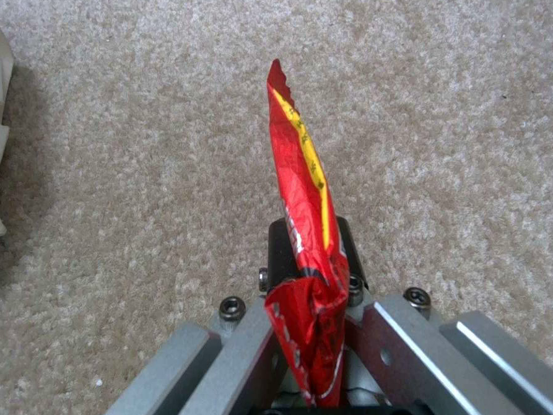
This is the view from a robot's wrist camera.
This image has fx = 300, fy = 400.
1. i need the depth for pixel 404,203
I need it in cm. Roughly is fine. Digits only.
13
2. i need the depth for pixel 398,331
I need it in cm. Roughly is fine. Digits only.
7
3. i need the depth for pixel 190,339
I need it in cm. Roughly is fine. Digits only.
8
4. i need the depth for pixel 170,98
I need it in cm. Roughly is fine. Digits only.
16
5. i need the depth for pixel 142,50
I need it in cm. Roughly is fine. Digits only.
18
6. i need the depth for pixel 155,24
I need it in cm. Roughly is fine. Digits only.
19
